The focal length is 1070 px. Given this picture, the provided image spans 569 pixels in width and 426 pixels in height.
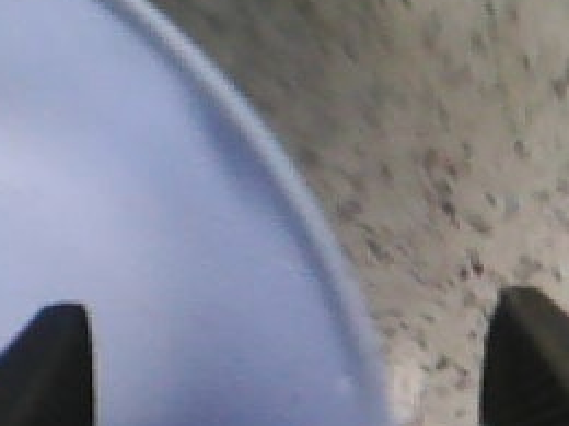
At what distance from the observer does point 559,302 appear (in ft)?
0.575

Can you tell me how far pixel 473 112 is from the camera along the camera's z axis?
173 mm

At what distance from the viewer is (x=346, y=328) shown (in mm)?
157

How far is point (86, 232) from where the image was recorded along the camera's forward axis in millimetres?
174

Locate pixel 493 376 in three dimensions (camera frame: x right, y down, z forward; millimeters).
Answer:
(22, 17, 116)

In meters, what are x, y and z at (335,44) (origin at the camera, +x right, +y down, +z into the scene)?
(0.008, -0.028, 0.175)

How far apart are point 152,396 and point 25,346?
0.073m

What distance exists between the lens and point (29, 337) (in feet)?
0.345

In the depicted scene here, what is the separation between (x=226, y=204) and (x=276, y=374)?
0.026m

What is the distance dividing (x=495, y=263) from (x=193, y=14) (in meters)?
0.065

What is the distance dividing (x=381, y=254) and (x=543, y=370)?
82mm

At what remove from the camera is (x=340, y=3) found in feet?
0.569

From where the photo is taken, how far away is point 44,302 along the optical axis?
180 mm

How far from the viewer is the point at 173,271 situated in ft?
0.551

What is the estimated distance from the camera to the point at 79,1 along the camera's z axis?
0.148 m

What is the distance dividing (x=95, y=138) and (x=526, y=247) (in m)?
0.071

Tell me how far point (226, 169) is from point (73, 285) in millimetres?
36

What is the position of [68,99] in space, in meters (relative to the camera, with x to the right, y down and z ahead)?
(-0.033, -0.017, 0.163)
